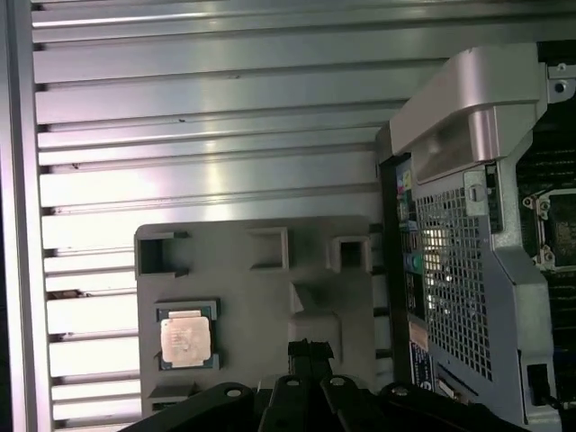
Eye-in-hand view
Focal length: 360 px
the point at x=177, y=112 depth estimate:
0.339 meters
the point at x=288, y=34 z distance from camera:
0.345 meters
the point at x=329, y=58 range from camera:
0.344 meters
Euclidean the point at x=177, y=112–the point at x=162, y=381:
0.250 meters
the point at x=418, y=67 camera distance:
0.345 meters
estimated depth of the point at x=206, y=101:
0.340 meters
